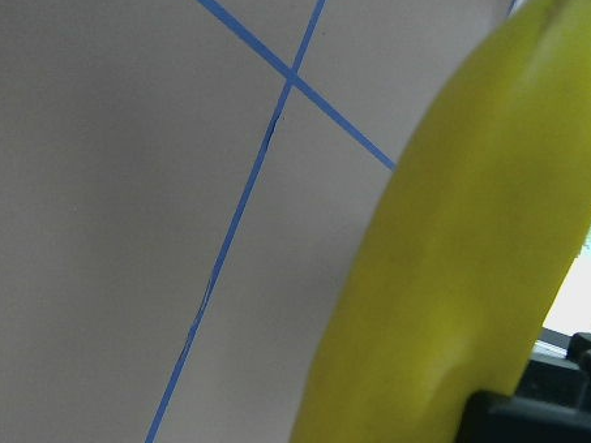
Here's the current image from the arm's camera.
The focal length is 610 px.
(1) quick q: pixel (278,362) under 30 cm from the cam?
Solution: no
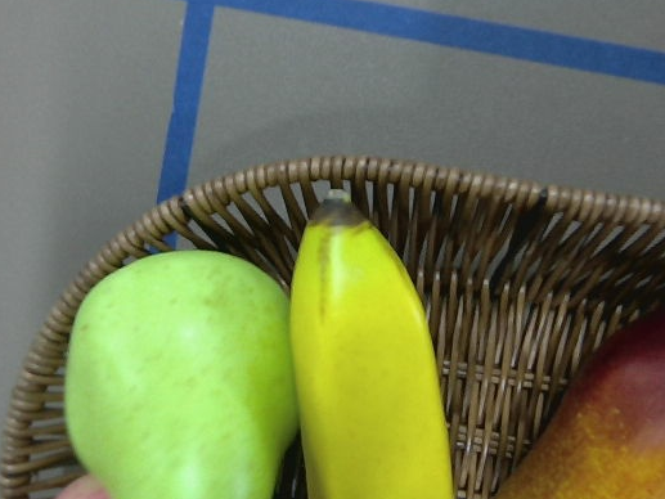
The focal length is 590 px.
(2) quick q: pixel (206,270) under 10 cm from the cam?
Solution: no
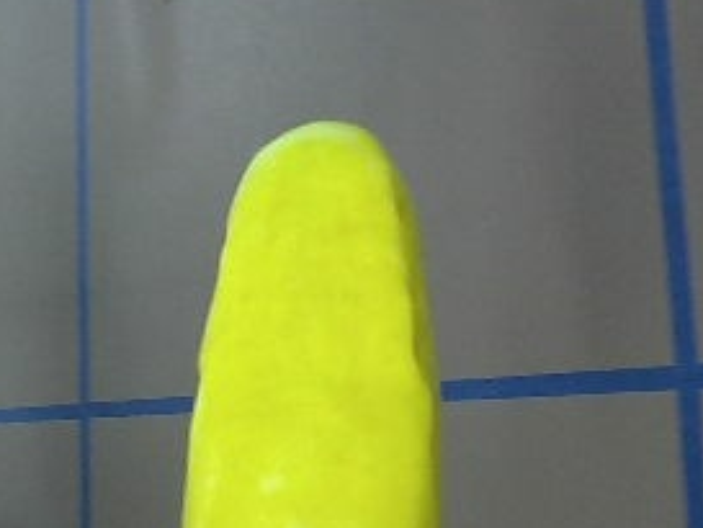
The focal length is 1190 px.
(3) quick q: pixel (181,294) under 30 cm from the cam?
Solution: no
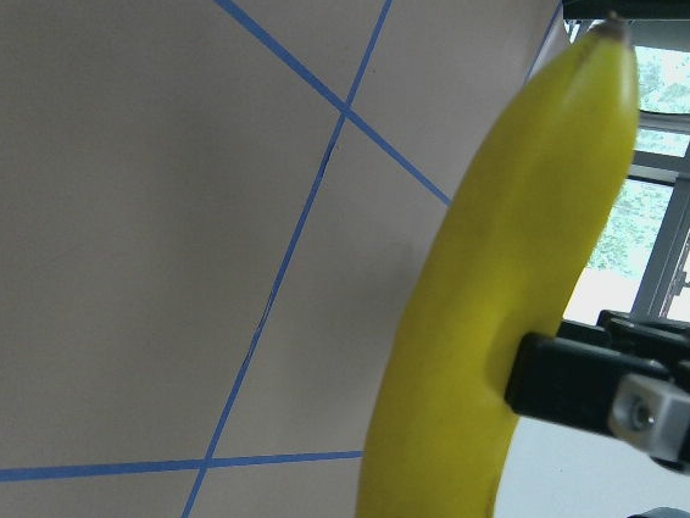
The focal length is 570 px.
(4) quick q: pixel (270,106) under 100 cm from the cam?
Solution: yes
